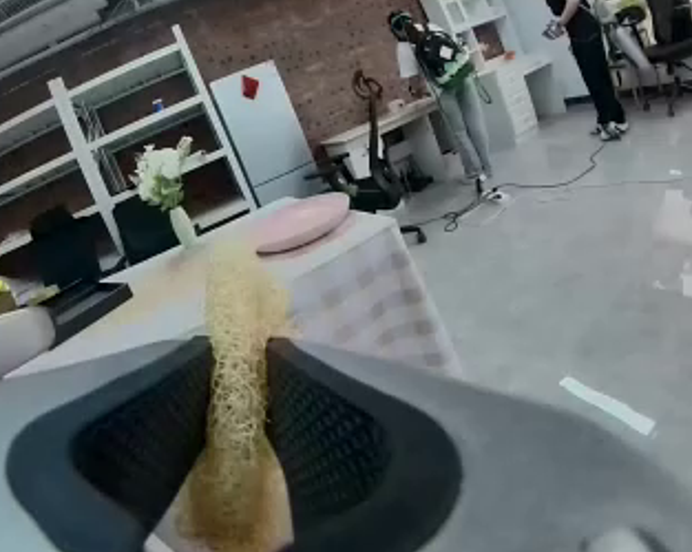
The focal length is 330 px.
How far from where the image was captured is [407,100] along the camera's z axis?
10.346ft

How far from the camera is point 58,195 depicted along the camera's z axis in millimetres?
2090

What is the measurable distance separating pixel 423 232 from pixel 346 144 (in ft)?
3.104

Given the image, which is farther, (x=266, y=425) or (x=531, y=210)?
(x=531, y=210)

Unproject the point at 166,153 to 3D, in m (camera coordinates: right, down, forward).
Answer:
(-0.465, -0.310, 0.748)

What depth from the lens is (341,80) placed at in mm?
2880

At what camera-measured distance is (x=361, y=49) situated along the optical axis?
2866 mm

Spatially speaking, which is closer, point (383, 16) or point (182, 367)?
point (182, 367)

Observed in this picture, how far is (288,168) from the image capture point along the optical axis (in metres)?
2.339

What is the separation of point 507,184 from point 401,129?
111.7 cm

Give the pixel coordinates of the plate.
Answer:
(299, 221)

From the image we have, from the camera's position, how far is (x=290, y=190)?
2.398 metres

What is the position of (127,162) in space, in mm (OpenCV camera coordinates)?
(-1816, -890, 2276)

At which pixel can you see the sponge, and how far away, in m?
(239, 391), 0.111 m

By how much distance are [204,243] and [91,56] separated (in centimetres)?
262.1

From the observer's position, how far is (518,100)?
308.4 cm

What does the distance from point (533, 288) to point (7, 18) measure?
3.571m

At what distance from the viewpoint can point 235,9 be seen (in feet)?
7.388

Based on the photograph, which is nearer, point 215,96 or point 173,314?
point 173,314
